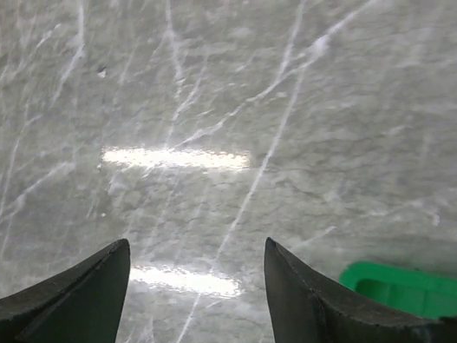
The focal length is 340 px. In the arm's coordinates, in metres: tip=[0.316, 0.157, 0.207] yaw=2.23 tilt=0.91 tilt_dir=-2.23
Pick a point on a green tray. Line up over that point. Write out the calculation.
Green tray: at (422, 300)
Spot straight below the gripper: (265, 225)
Gap right in the image ≈ 0.138 m
Gap up in the image ≈ -0.062 m
Image right, in the arm's axes = (cos(yaw), sin(yaw)) = (cos(2.23), sin(2.23)) = (-0.612, 0.790)
Image up, in the arm's axes = (-sin(yaw), cos(yaw)) = (-0.790, -0.612)
Move = gap right × image right + gap up × image up = 0.138 × (-0.612, 0.790) + (-0.062) × (-0.790, -0.612) = (-0.035, 0.147) m
Target = tip + move = (0.316, 0.157) + (-0.035, 0.147) = (0.281, 0.304) m
Length of the move = √((-0.035)² + 0.147²) = 0.151 m
Lined up before the move (within 0.02 m)? 0.151 ≥ 0.02, so no
